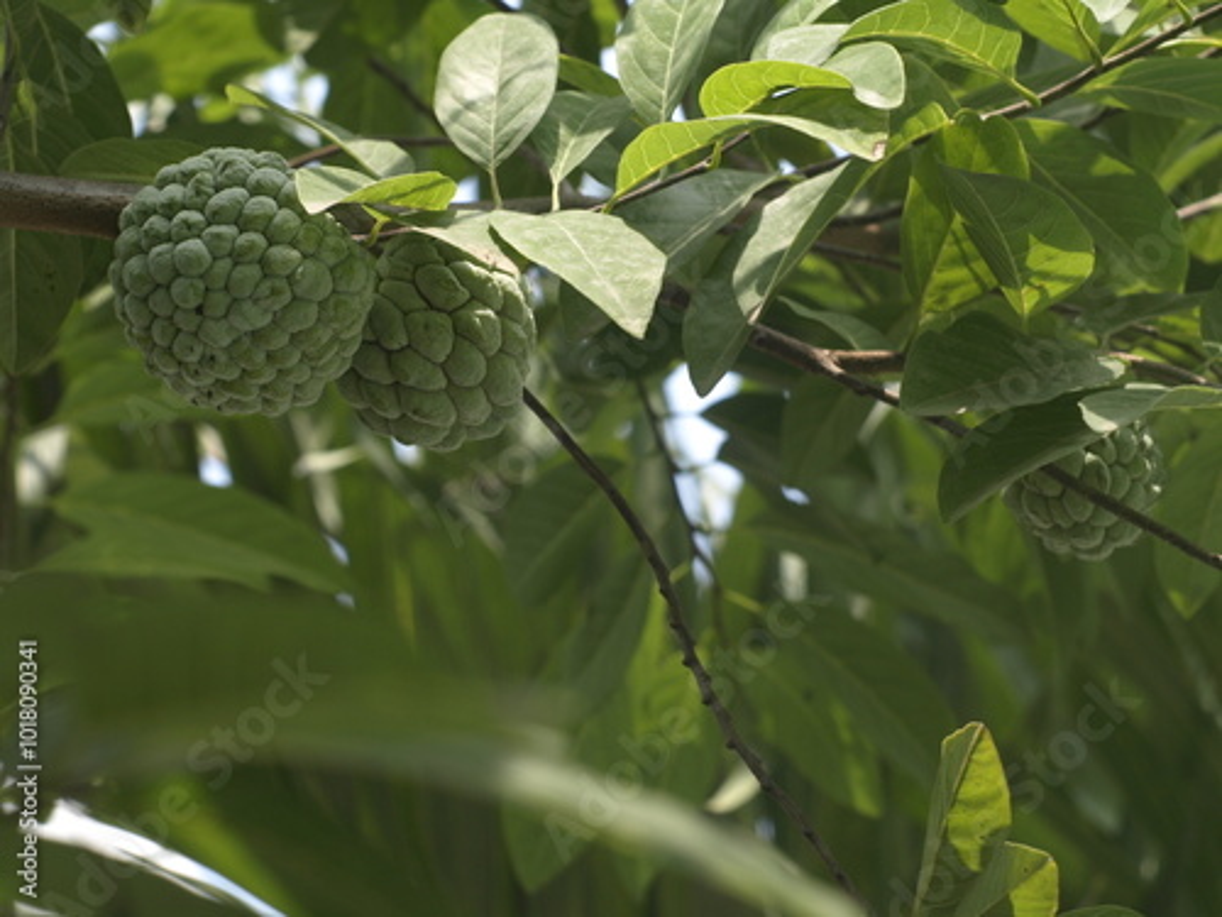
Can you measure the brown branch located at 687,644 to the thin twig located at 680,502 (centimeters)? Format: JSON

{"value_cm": 19.6}

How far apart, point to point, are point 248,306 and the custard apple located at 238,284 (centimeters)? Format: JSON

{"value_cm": 0.7}

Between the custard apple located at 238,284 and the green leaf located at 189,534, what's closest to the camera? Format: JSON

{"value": "custard apple"}

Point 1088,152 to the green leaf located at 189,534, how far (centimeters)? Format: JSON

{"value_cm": 38.7}

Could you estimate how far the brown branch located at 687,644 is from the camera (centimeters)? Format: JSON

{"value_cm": 71.0}

